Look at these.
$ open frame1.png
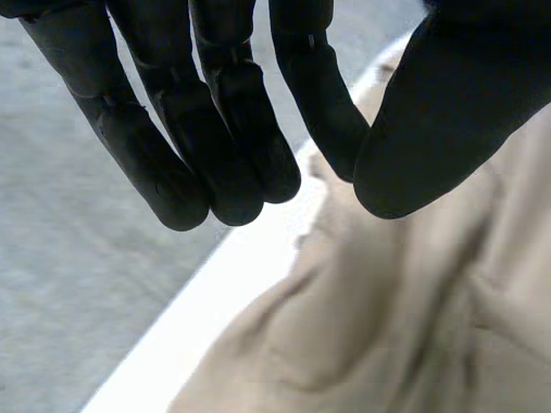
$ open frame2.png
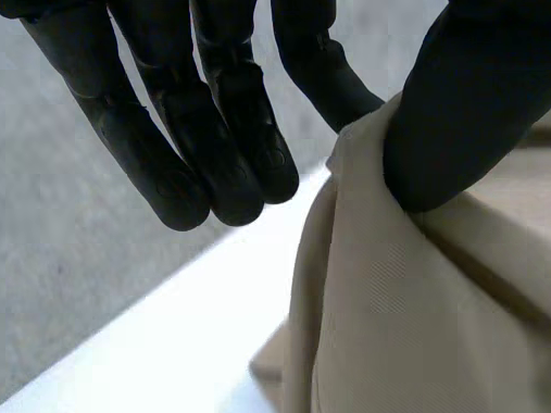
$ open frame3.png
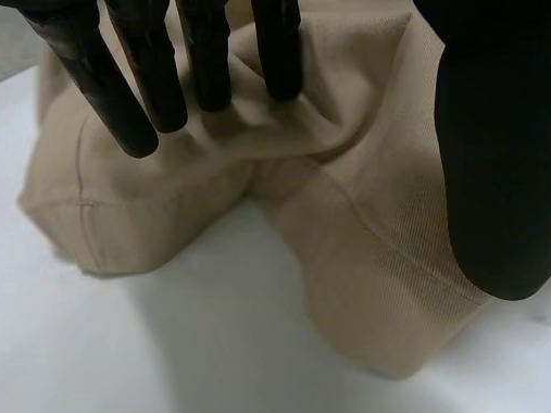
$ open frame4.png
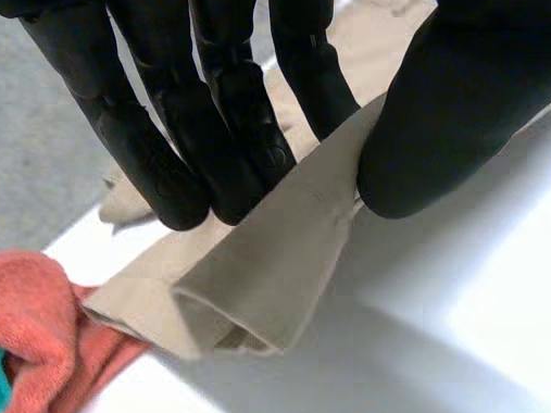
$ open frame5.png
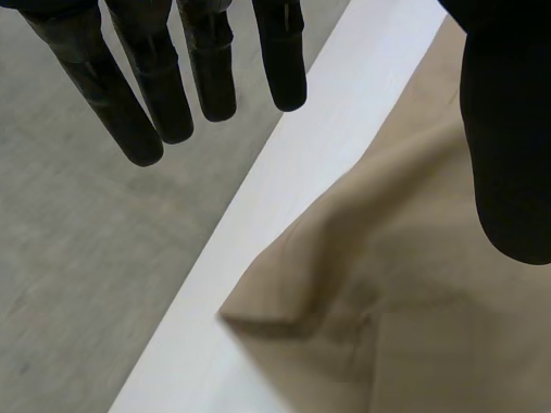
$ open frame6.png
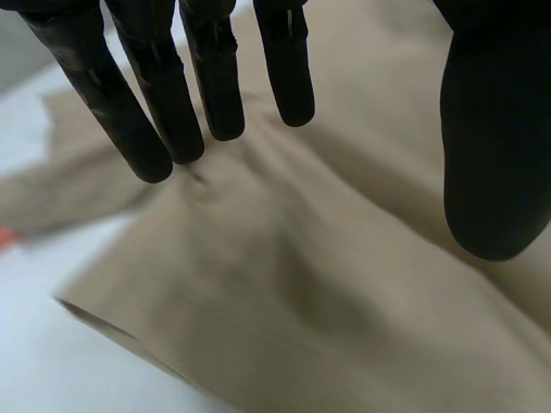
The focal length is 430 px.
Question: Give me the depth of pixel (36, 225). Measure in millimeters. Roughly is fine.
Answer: ~344 mm.

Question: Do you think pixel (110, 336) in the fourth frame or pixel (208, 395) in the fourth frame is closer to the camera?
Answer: Pixel (208, 395) in the fourth frame.

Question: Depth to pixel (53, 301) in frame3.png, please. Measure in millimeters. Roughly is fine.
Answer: ~209 mm.

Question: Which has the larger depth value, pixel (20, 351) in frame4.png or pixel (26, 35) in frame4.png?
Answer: Pixel (26, 35) in frame4.png.

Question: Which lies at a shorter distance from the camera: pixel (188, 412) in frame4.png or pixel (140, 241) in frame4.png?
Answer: Pixel (188, 412) in frame4.png.

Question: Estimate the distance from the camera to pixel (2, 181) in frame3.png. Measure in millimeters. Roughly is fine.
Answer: ~312 mm.

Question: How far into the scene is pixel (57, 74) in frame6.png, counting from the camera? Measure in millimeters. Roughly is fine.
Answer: ~640 mm.

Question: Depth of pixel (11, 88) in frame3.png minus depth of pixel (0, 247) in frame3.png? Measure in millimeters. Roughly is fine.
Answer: ~301 mm.

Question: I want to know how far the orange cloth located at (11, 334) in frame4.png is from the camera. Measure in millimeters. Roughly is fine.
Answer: ~253 mm.

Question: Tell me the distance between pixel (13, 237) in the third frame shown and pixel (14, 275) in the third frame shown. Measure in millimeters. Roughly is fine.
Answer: ~34 mm.

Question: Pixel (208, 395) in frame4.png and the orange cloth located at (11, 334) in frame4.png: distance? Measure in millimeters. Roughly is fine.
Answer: ~128 mm.

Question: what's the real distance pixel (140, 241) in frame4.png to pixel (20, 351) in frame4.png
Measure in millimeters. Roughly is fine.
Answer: ~203 mm.

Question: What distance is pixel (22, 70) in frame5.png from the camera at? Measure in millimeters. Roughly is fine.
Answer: ~474 mm.

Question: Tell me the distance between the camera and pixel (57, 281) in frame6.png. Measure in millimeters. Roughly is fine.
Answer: ~299 mm.

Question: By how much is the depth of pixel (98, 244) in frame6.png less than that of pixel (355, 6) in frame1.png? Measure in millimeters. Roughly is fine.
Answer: 511 mm.

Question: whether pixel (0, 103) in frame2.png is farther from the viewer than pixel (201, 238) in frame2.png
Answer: No.

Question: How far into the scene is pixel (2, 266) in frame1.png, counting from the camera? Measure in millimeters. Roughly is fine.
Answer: ~534 mm.

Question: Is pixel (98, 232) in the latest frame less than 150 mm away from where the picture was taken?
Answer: No.

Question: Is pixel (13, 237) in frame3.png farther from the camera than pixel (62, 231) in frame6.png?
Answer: No.

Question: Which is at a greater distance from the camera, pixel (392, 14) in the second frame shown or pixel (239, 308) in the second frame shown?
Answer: Pixel (392, 14) in the second frame shown.

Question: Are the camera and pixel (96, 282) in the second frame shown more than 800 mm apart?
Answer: No.

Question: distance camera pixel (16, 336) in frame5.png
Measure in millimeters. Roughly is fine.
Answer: ~437 mm.

